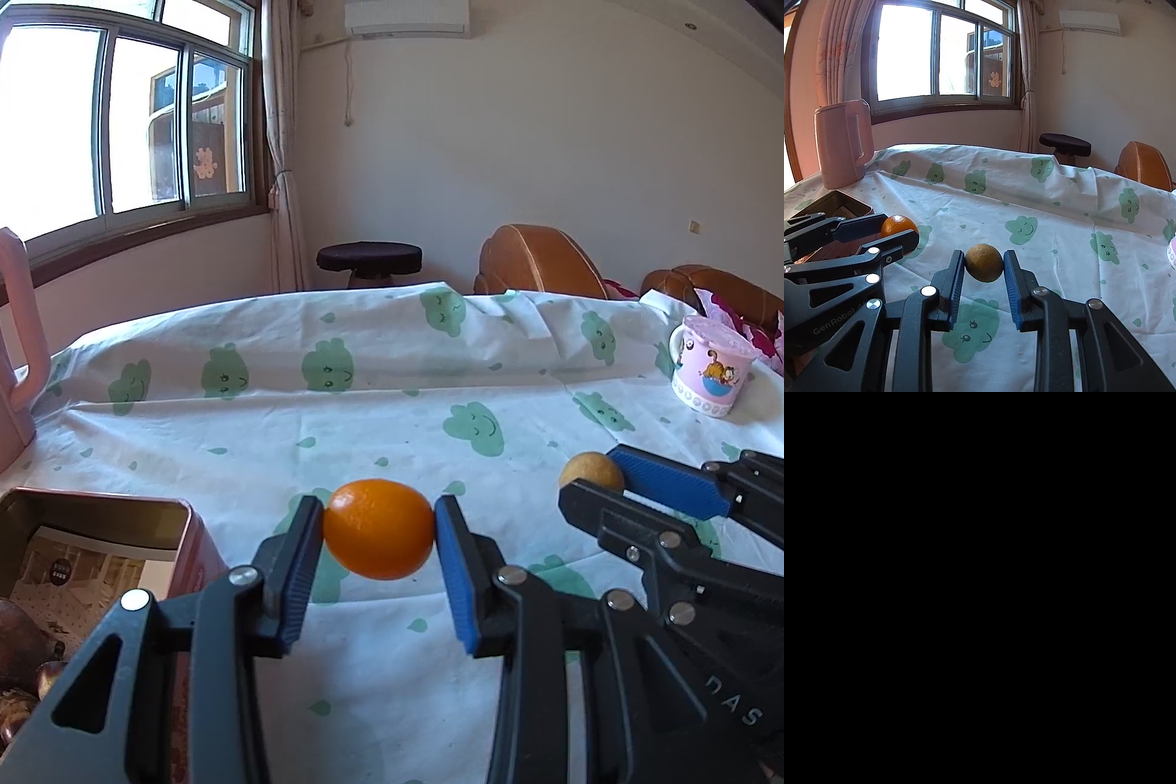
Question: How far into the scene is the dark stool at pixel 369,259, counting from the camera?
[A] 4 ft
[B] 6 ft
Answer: B

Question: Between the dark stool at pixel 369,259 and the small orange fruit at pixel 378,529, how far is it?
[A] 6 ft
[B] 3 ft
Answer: A

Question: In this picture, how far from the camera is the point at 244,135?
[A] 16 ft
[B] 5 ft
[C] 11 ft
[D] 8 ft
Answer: B

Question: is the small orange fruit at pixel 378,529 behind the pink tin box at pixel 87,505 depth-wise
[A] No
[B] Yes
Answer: A

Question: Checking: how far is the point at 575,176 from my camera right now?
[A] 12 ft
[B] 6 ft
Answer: B

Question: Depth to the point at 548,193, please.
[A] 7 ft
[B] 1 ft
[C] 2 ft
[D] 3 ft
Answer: A

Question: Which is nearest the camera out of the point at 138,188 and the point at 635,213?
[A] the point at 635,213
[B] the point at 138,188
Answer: B

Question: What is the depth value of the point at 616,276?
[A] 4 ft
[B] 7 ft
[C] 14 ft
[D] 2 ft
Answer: B

